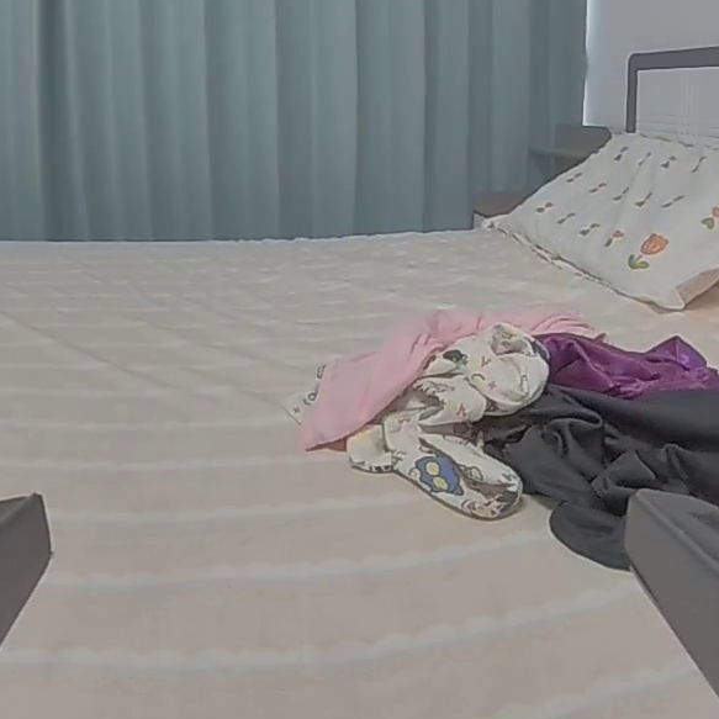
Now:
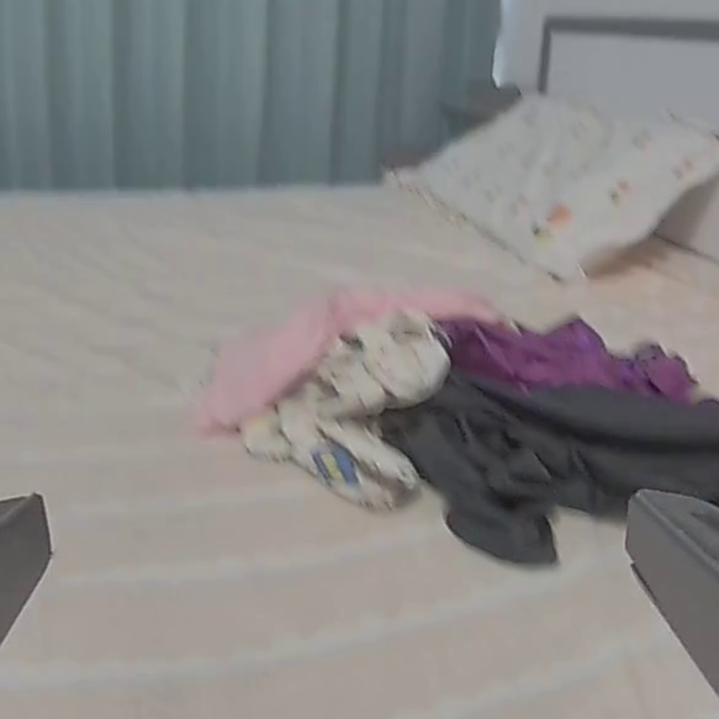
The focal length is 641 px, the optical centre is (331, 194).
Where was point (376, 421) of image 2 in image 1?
[478, 430]
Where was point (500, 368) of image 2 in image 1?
[599, 381]
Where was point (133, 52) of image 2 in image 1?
[229, 108]
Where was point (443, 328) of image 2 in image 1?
[543, 343]
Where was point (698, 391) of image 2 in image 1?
out of view
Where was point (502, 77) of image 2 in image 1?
[590, 119]
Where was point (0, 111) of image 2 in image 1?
[103, 167]
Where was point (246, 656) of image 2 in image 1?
[351, 648]
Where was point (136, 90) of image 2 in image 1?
[232, 145]
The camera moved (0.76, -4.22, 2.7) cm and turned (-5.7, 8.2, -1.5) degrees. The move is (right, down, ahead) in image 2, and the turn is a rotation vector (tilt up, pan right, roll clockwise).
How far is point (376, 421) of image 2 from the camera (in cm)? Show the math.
Same point in image 1: (478, 430)
Lens distortion: too large to triangulate
Depth ≈ 56.5 cm
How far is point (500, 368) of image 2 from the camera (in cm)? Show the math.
Same point in image 1: (599, 381)
Lens distortion: too large to triangulate
Depth ≈ 64.3 cm
